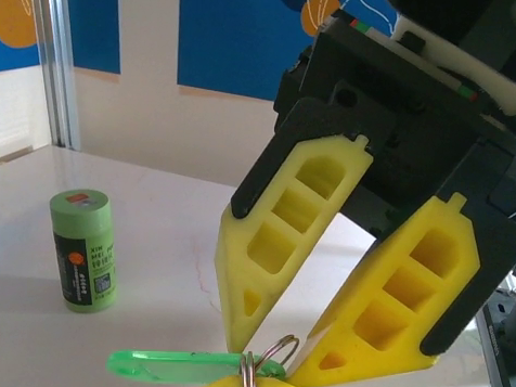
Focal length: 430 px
The gripper's maximum opening is 3 centimeters. Is the green cylinder narrow enough to go between the fingers? (yes/no)
Answer: No
Which direction must the green cylinder be moved, horizontally, to be centred in the photograph?
Answer: Right
